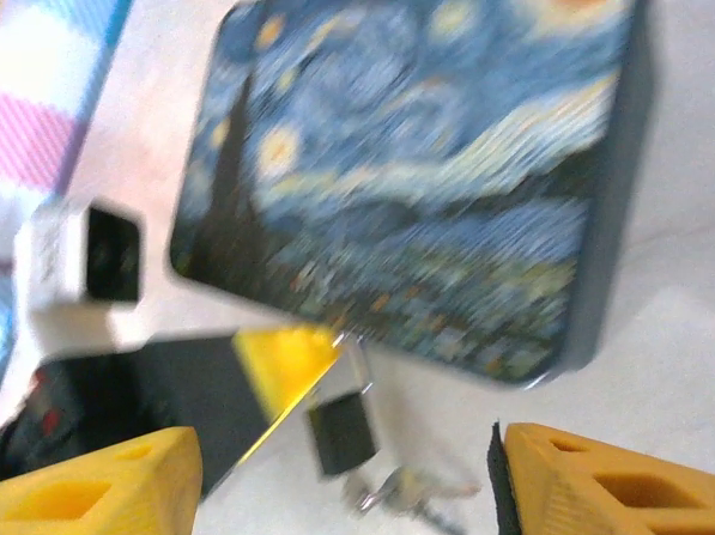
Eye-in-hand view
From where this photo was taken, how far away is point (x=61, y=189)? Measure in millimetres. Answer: 531
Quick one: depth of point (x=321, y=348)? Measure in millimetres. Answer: 182
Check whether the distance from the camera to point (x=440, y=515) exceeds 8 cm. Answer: Yes.
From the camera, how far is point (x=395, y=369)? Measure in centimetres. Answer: 22.1
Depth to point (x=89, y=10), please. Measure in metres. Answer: 0.487
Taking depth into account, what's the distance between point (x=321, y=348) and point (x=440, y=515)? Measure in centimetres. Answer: 9.0
